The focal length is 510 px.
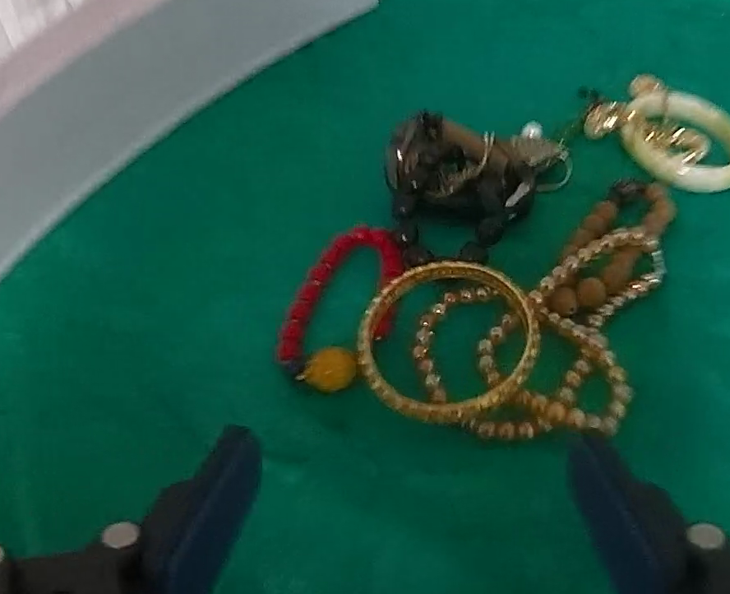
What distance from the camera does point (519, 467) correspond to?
0.154 m

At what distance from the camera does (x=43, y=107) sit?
283mm

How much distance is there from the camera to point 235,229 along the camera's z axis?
262 millimetres

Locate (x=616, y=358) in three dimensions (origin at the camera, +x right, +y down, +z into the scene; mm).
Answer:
(93, 23, 169)

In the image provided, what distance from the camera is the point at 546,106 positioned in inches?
10.88

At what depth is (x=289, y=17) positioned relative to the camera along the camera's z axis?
0.385 meters

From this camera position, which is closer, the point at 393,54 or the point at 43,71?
the point at 43,71

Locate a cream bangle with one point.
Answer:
[688, 142]

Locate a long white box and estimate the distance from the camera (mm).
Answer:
(117, 138), 339 mm

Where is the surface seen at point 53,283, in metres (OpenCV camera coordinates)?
(-0.196, -0.008, 0.273)

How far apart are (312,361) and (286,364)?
0.012m

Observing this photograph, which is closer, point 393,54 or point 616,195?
point 616,195

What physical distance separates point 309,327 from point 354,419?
0.158ft

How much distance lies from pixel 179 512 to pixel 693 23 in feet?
1.576

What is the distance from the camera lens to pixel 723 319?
0.545ft

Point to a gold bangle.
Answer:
(450, 336)

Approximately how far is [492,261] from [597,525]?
0.141 m

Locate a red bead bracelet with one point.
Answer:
[330,294]

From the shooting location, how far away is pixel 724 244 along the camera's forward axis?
0.187 m

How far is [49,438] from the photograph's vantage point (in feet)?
0.654

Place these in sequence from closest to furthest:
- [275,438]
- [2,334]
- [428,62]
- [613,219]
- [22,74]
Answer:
[275,438]
[613,219]
[2,334]
[428,62]
[22,74]
